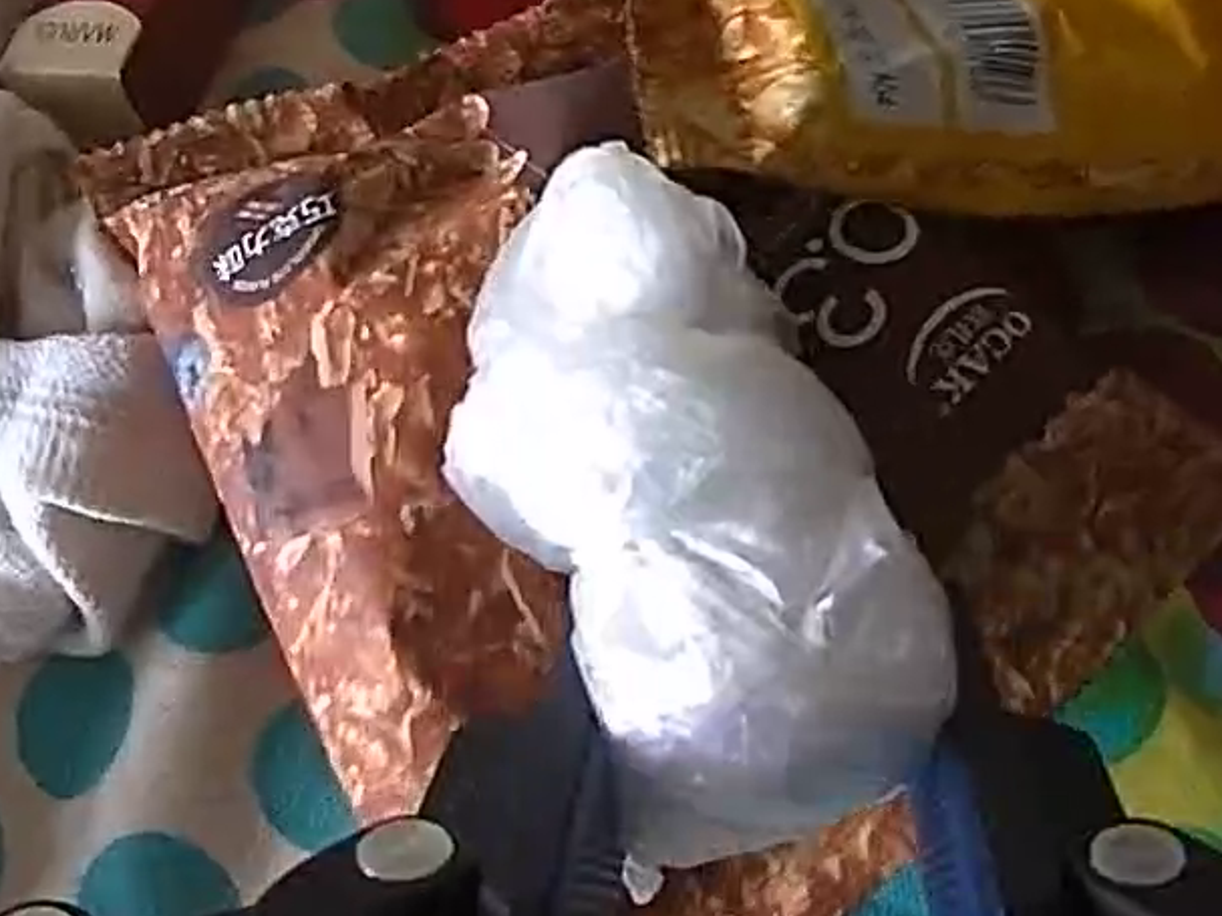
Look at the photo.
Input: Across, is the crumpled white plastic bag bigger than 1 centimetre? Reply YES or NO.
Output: YES.
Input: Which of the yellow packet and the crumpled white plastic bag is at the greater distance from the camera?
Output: The yellow packet.
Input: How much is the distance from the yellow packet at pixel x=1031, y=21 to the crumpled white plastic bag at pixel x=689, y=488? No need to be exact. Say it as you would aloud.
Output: Ten centimetres.
